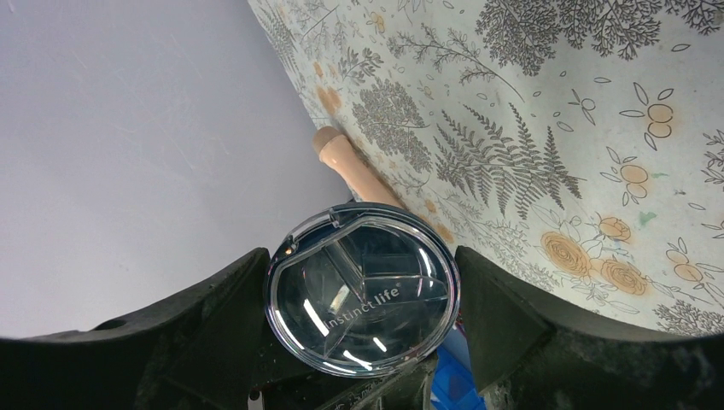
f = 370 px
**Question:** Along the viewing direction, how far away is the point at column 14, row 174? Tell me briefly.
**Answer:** It's 54.5 cm away.

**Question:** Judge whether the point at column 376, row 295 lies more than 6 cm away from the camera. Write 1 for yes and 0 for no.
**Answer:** 1

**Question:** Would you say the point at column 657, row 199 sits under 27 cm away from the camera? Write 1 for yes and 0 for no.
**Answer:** 1

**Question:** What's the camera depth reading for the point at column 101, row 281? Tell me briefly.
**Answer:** I'd estimate 63.5 cm.

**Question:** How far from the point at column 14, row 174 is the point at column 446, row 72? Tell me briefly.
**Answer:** It's about 64.9 cm.

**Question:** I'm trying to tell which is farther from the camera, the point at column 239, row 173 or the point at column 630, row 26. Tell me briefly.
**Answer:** The point at column 239, row 173, by depth.

